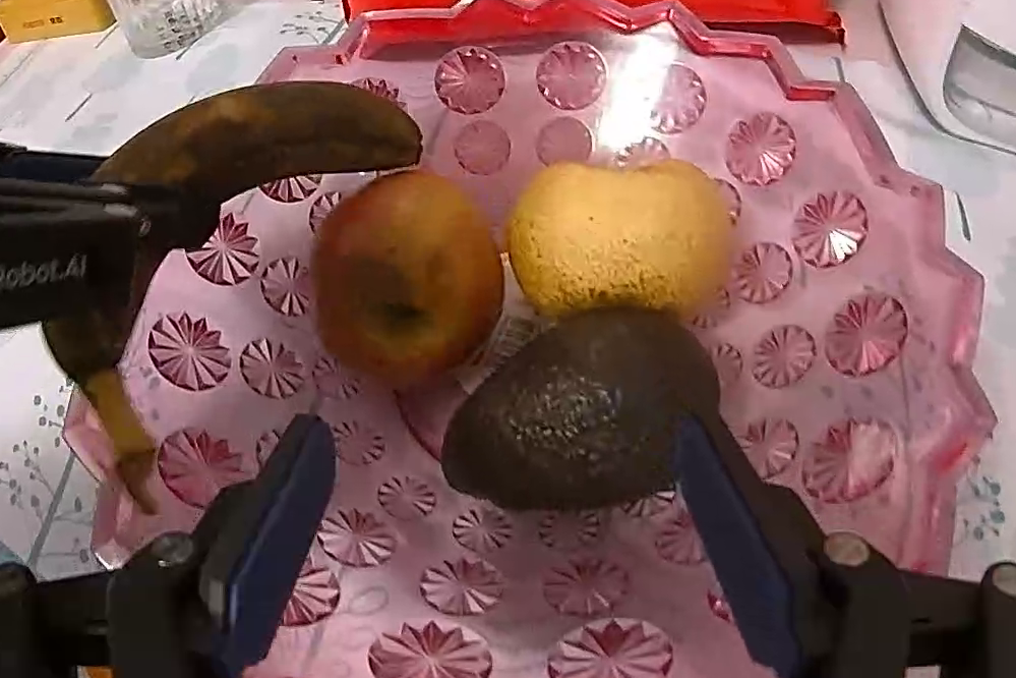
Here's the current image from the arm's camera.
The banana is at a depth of 163 mm.
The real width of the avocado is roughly 72 mm.
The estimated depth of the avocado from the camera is 153 mm.
